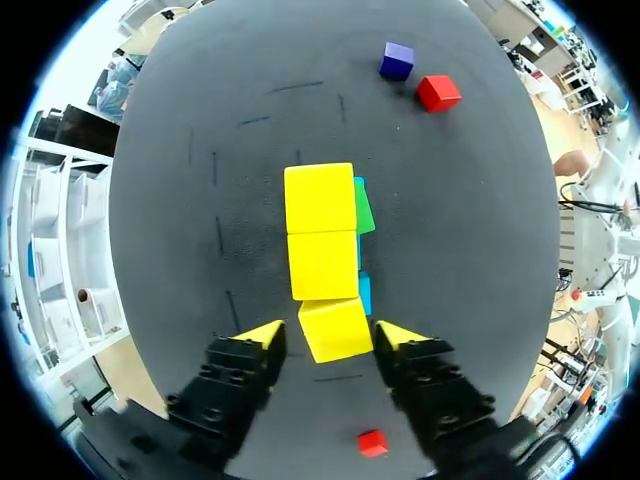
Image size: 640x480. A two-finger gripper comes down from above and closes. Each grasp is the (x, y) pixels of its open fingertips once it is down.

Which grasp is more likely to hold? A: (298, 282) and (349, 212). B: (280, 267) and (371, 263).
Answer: B

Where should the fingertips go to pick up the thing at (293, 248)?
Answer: [[280, 266], [371, 256]]

